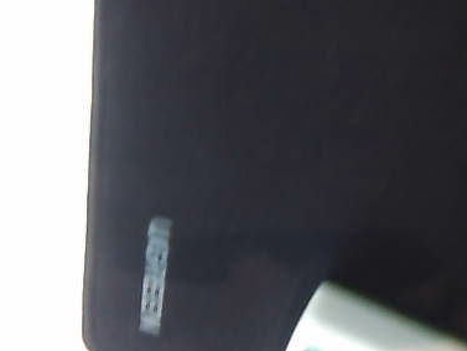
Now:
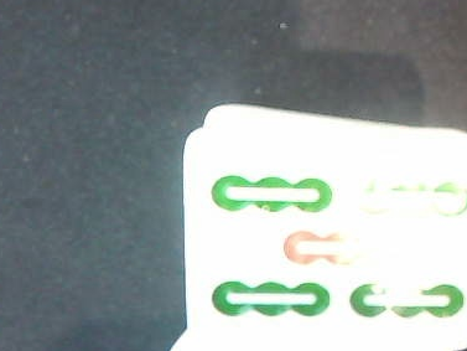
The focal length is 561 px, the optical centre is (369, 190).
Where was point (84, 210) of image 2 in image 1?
out of view
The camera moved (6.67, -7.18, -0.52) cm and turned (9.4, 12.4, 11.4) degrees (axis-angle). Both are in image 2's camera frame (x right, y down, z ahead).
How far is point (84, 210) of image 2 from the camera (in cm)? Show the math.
In image 1: out of view, so can't triangulate
Depth by eye ≈ 12.3 cm
